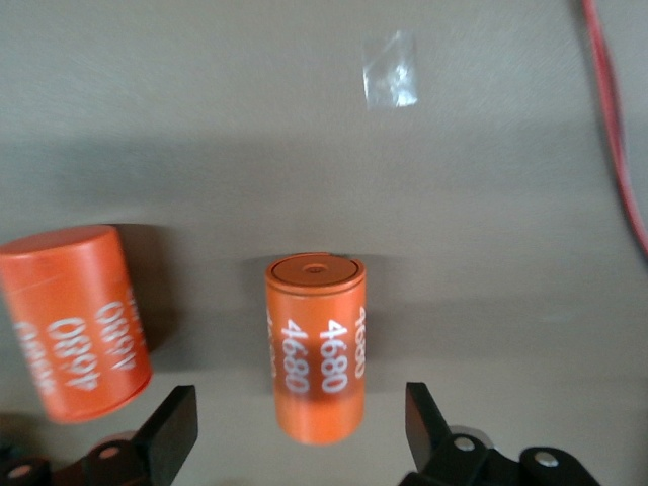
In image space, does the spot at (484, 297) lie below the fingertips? No.
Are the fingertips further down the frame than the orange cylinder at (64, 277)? Yes.
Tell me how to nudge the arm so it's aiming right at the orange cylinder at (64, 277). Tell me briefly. Just 9.9 cm to the left and 4.9 cm up.
